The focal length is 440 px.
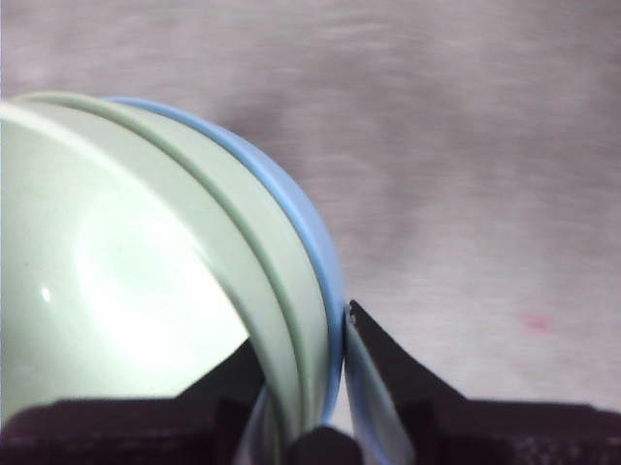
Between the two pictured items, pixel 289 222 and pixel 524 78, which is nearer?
pixel 289 222

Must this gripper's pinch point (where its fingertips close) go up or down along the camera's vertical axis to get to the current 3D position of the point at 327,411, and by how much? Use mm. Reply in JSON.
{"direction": "down", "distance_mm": 22}

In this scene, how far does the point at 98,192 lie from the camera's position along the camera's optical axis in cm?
13.7

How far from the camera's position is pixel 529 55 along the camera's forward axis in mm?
197

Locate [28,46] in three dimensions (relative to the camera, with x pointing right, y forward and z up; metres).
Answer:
(-0.198, 0.298, 0.127)

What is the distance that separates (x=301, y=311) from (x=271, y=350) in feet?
0.05

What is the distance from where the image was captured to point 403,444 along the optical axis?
7.1 centimetres

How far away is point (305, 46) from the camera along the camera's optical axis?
0.23 m

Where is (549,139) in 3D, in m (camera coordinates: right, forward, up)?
(0.101, 0.193, 0.040)

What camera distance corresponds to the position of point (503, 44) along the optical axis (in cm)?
20.1

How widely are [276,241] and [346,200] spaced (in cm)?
12.4

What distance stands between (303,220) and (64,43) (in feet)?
0.88

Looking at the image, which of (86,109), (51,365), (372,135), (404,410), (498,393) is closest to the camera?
(404,410)

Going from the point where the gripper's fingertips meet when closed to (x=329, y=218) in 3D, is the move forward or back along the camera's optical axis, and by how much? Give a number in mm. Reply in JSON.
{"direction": "forward", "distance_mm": 88}

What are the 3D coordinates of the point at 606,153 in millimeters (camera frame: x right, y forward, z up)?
(122, 186, 33)

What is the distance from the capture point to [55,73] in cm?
28.8

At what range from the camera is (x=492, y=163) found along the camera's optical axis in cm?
20.0

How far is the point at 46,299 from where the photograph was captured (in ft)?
0.49

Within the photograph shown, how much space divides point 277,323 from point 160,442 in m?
0.04

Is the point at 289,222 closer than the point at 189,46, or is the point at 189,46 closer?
the point at 289,222

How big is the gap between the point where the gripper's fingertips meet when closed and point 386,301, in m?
0.09

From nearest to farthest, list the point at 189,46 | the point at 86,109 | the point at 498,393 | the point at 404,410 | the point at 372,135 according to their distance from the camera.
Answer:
the point at 404,410, the point at 86,109, the point at 498,393, the point at 372,135, the point at 189,46

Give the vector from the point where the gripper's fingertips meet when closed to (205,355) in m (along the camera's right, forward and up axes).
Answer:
(-0.038, 0.015, -0.016)

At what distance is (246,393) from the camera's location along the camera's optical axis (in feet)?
0.27

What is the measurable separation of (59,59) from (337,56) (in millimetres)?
191

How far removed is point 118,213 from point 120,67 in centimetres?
17.2

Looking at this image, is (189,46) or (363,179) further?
(189,46)
